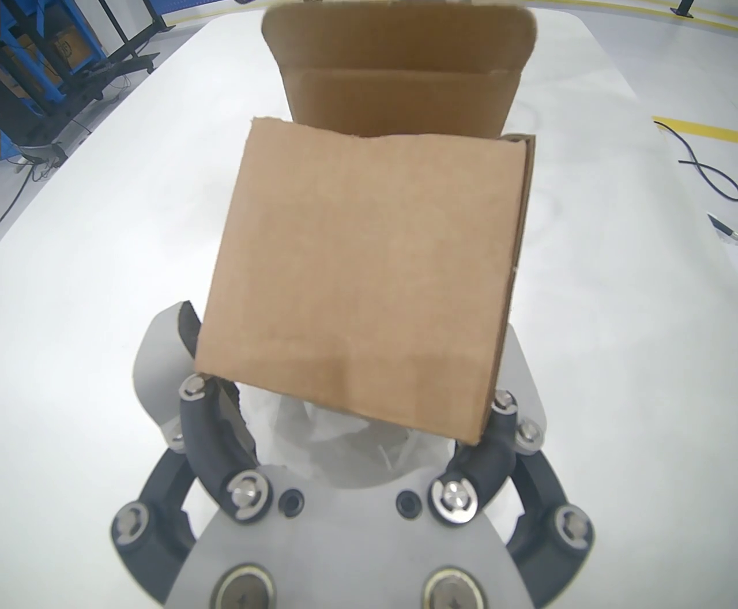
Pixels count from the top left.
The carton at (370, 260) is at a depth of 8 cm.
Looking through the camera, pixel (133, 260) is about 20 cm away.
Pixel (530, 601) has a depth from the camera of 4 cm.
The distance from the carton at (370, 260) to pixel (599, 335) is 15 cm.
